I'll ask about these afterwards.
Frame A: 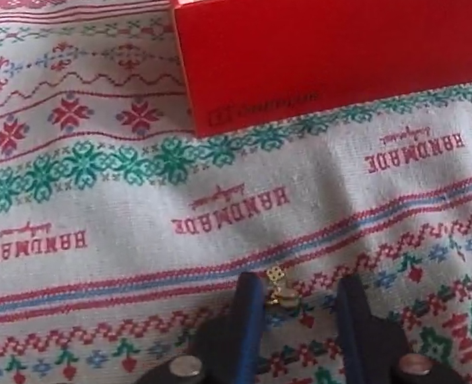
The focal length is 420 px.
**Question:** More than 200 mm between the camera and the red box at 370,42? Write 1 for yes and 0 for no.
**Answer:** 0

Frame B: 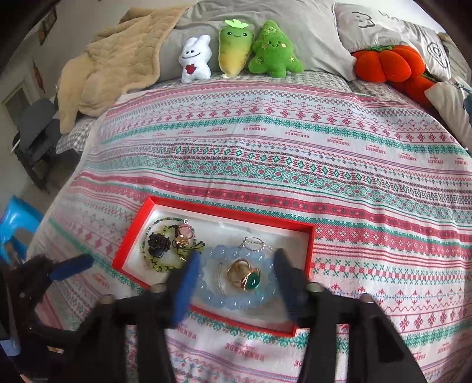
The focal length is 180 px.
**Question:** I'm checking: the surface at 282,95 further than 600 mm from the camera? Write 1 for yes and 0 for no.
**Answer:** 0

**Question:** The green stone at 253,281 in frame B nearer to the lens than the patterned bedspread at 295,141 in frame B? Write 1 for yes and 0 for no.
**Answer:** 1

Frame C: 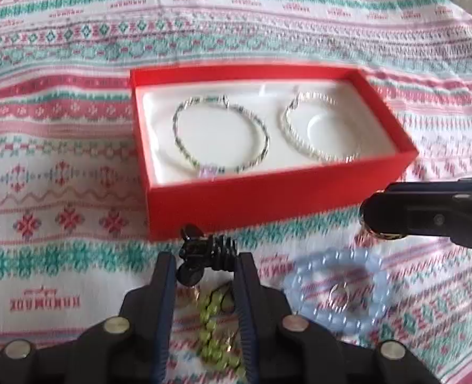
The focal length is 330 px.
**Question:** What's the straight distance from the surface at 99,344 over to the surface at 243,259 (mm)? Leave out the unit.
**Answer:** 60

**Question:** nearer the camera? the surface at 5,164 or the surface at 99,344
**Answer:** surface at 99,344

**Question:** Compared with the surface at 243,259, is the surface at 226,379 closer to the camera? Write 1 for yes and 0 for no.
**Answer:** 0

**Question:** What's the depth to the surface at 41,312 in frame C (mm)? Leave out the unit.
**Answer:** 142

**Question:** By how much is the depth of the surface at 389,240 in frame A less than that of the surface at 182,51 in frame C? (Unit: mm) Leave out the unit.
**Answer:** 145

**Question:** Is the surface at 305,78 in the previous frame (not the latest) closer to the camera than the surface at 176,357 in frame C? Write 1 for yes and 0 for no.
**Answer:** 0

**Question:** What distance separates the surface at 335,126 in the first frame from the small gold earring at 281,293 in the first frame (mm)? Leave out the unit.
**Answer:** 64

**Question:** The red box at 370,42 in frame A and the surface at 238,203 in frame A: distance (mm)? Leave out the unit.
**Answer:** 71

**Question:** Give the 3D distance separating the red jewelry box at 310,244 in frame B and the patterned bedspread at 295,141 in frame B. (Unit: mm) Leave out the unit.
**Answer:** 193

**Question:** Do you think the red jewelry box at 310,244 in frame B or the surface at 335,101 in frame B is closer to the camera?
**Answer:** red jewelry box at 310,244 in frame B

